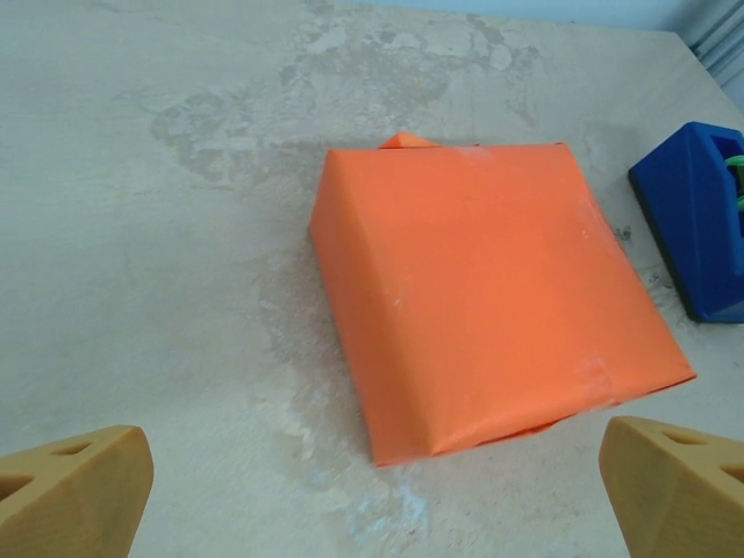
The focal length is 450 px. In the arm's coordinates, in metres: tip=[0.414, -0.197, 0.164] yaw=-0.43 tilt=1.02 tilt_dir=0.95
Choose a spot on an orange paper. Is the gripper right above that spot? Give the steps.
Orange paper: pixel (496, 316)
Spot straight below the gripper: (277, 497)
Error right in the image ≈ 0.080 m
Error up in the image ≈ 0.071 m
Image right, in the arm's axes = (cos(yaw), sin(yaw)) = (cos(-0.43), sin(-0.43)) = (0.909, -0.417)
Image up, in the arm's axes = (-sin(yaw), cos(yaw)) = (0.417, 0.909)
Move = error right * image right + error up * image up = 0.080 * (0.909, -0.417) + 0.071 * (0.417, 0.909) = (0.102, 0.031) m
Target = tip + move = (0.414, -0.197) + (0.102, 0.031) = (0.516, -0.166) m
Length of the move = sqrt(0.102^2 + 0.031^2) = 0.107 m
Lined up (within 0.02 m)? 0.107 >= 0.02, so no
